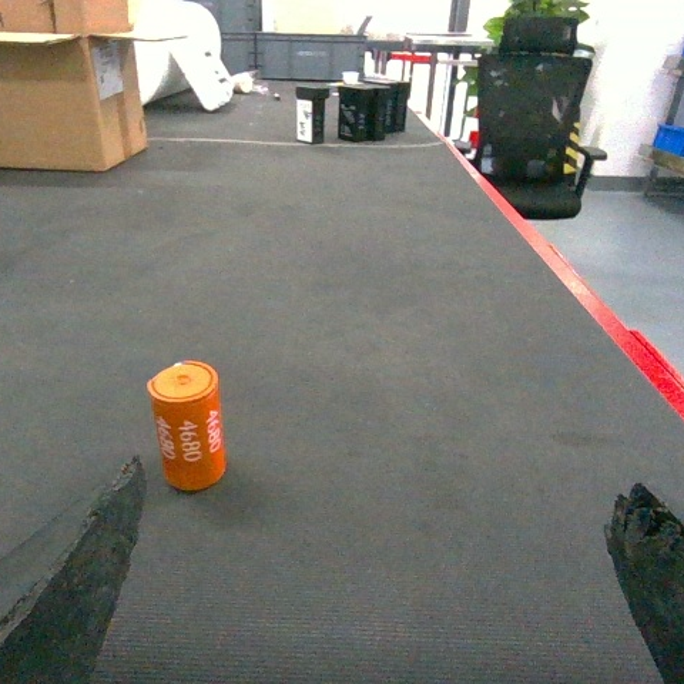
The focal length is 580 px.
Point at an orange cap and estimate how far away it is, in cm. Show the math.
Position in the image: (185, 428)
Opposite edges: (181, 362), (193, 490)
Size in pixels = sqrt((193 - 181)**2 + (490 - 362)**2) = 129 px
Actual size ~ 8.9 cm
Depth = focal length * actual size / size in pixels = 580 * 8.9 / 129 = 40.0 cm
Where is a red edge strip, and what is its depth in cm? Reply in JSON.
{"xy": [640, 358], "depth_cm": 58.1}
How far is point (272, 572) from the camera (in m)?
0.347
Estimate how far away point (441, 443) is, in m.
0.453
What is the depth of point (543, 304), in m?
0.691
